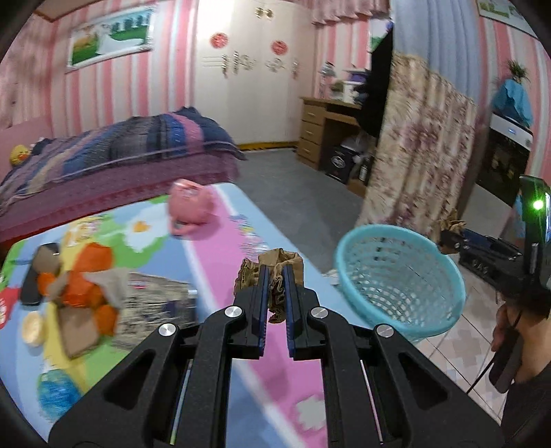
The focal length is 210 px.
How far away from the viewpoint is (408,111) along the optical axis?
56.0cm

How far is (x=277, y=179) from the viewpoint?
1.86 meters

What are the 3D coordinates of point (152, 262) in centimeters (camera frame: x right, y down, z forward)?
(-19.5, 6.9, 29.3)

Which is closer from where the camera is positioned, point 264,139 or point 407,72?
point 407,72

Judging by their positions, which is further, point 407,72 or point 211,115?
point 211,115

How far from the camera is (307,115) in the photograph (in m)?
2.02

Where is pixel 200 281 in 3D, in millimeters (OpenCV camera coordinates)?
(-104, 87, 275)

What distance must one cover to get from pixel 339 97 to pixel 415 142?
66.60 inches

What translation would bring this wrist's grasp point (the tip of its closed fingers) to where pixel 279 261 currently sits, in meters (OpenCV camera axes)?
(0.003, -0.008, 0.005)

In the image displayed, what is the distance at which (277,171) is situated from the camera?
2.02 m

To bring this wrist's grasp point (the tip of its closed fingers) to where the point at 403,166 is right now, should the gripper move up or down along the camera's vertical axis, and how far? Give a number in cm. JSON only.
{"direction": "up", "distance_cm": 22.7}

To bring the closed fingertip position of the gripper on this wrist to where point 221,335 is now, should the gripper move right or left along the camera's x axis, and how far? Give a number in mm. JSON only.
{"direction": "left", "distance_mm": 18}

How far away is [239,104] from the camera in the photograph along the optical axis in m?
2.23

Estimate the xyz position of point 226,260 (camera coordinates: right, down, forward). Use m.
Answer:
(-0.074, 0.062, 0.313)

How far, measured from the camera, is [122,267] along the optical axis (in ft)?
0.90

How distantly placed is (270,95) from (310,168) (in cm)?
109.3

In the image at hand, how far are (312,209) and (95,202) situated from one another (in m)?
1.37

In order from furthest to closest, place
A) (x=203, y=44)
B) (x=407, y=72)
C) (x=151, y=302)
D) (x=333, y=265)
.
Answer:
(x=203, y=44)
(x=333, y=265)
(x=407, y=72)
(x=151, y=302)

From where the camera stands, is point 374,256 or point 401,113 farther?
point 401,113

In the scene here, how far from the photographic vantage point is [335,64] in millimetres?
2056

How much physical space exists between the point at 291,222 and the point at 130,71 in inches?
110.65

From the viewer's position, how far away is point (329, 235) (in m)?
1.23

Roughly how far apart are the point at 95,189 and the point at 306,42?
2882mm

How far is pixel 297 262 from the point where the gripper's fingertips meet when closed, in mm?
16

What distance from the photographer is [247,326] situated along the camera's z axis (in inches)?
2.82

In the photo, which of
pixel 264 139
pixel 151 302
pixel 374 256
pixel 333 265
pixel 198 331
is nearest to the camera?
pixel 198 331

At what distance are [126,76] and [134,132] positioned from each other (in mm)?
1874
